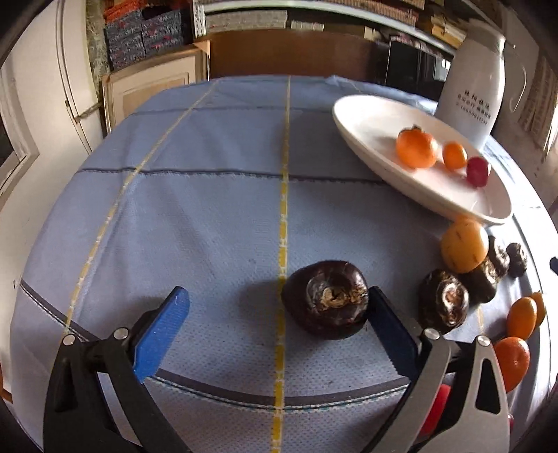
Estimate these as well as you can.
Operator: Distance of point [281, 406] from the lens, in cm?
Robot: 8.2 cm
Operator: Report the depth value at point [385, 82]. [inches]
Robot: 30.8 in
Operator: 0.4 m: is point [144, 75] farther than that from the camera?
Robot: yep
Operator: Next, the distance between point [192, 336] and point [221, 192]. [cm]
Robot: 11.3 cm
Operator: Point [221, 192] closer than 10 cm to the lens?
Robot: nope
